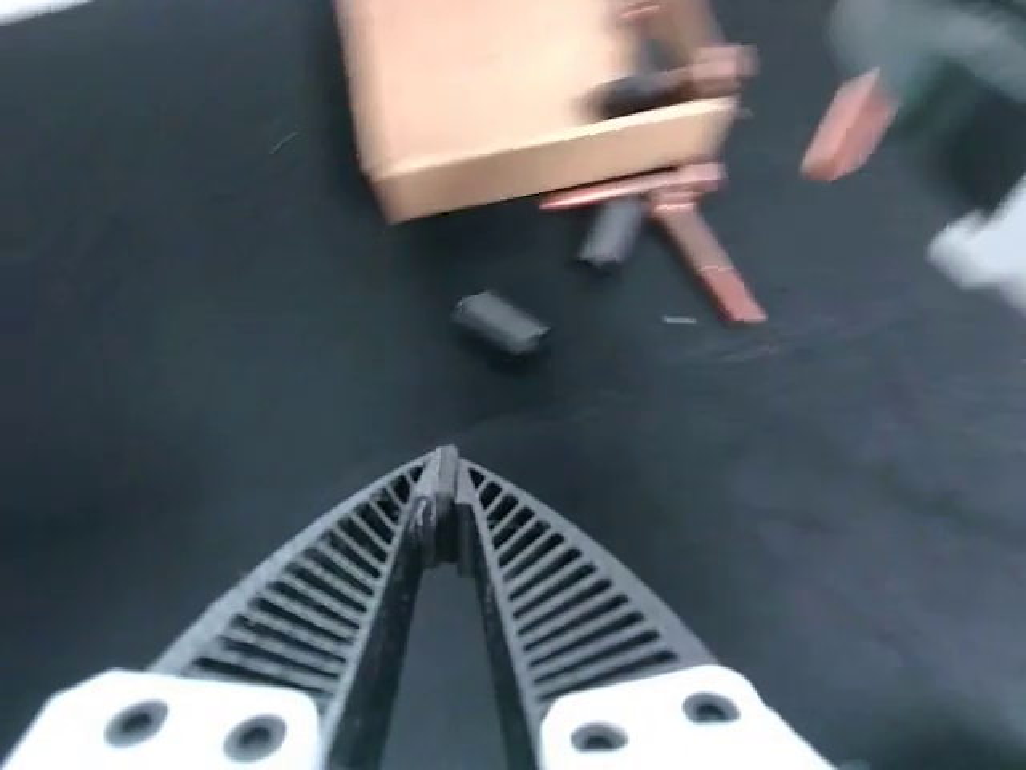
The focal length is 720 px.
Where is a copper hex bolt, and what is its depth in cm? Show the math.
Pixel: (675, 212)
Edge pixels: (662, 192), (756, 323)
Size in pixels = √((756 - 662)² + (323 - 192)²) = 161 px
True size ≈ 7.7 cm
Depth = focal length · true size / size in pixels = 720 · 7.7 / 161 = 34.4 cm
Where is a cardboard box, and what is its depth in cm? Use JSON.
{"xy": [468, 89], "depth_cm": 38.3}
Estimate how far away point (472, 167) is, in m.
0.321
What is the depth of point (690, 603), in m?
0.289
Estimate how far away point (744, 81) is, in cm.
38.0
